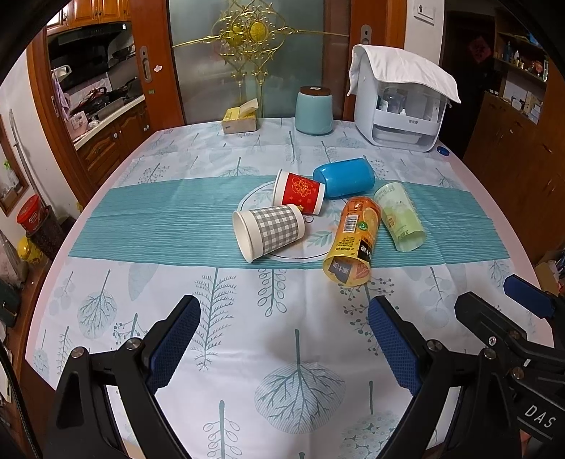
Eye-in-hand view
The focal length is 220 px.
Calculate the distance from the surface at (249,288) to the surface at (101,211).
42.8 centimeters
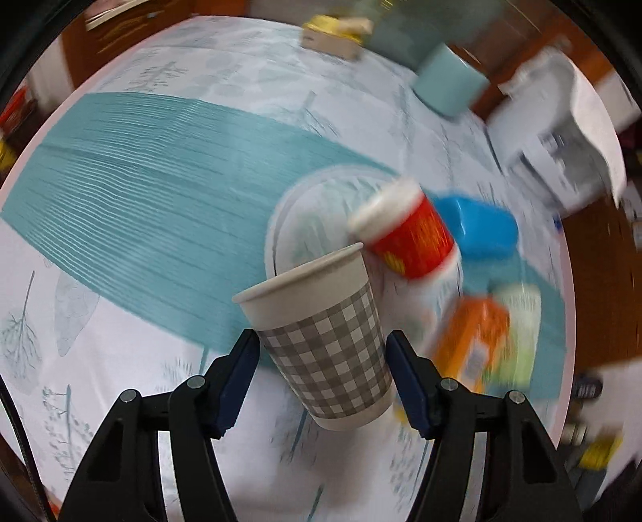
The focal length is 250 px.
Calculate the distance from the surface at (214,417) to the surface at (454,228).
23.3 centimeters
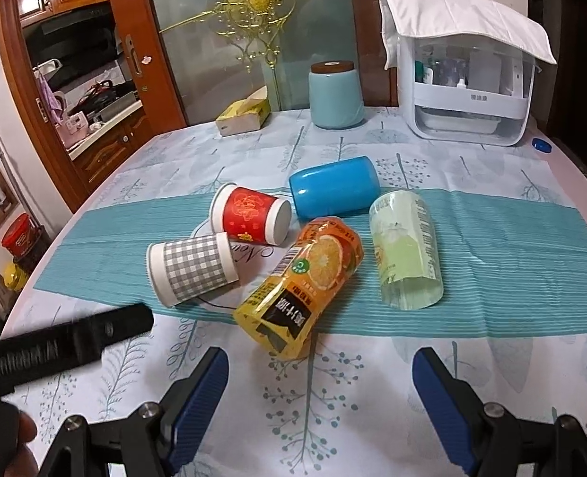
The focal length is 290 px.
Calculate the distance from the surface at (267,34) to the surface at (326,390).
77.1 centimeters
